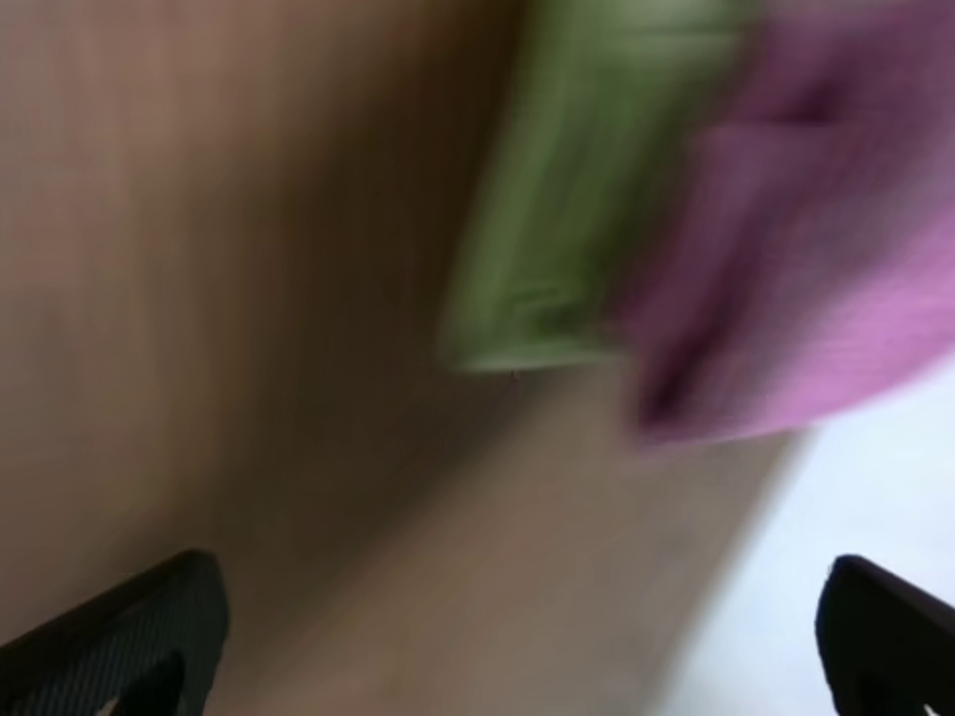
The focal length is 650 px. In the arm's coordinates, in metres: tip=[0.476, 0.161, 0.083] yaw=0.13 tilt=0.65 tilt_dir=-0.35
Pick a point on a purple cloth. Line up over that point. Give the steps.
Purple cloth: at (920, 160)
Going straight down, the gripper lands at: (290, 277)
Error right in the image ≈ 0.110 m
Error up in the image ≈ 0.032 m
Image right, in the arm's axes = (cos(yaw), sin(yaw)) = (cos(0.13), sin(0.13)) = (0.992, 0.130)
Image up, in the arm's axes = (-sin(yaw), cos(yaw)) = (-0.130, 0.992)
Move = error right × image right + error up × image up = 0.110 × (0.992, 0.130) + 0.032 × (-0.130, 0.992) = (0.105, 0.046) m
Goal = tip + move = (0.476, 0.161) + (0.105, 0.046) = (0.581, 0.207) m
Distance to move = √(0.105² + 0.046²) = 0.115 m
Lined up before the move (within 0.02 m)? 0.115 ≥ 0.02, so no
